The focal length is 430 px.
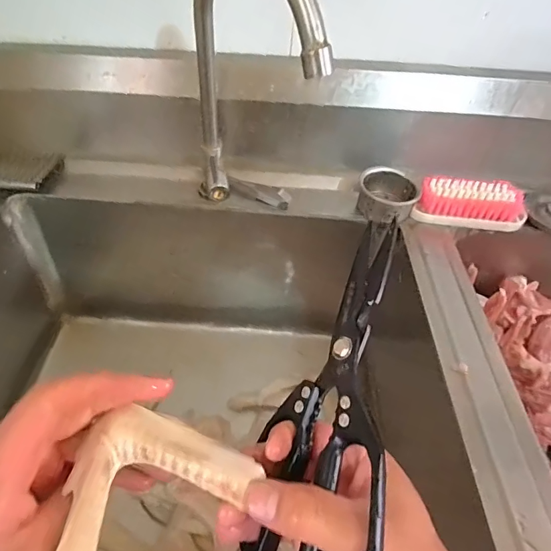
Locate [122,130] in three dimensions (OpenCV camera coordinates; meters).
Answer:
(-0.233, -0.218, 0.631)

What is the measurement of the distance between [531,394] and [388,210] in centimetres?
30.2

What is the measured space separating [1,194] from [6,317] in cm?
15.8

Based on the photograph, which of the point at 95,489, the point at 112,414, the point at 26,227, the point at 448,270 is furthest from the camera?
the point at 26,227

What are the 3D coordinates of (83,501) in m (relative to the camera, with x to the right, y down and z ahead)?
(-0.098, 0.115, 0.212)

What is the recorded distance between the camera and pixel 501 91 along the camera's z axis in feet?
1.759

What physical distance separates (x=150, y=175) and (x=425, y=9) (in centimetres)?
39.3

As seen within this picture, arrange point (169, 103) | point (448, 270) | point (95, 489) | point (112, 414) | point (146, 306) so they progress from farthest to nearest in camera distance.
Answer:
point (146, 306) → point (169, 103) → point (448, 270) → point (112, 414) → point (95, 489)

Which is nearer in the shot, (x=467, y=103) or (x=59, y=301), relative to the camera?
(x=467, y=103)

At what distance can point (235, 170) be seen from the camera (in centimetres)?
56.7

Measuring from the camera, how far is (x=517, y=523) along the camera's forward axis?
30.9 cm

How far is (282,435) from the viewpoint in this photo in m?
0.255

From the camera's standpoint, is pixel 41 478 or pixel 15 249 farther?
pixel 15 249

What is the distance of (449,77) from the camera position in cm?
54.3

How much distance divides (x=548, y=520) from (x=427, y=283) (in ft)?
0.753

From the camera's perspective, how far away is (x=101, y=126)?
617 millimetres

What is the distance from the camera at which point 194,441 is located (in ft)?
0.763

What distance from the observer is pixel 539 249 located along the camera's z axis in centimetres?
61.7

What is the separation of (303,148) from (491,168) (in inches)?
9.99

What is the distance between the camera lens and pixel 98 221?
0.594 meters

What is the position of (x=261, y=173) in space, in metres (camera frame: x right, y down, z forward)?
(-0.020, -0.136, 0.572)

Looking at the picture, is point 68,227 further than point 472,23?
Yes

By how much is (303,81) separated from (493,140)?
10.26 inches
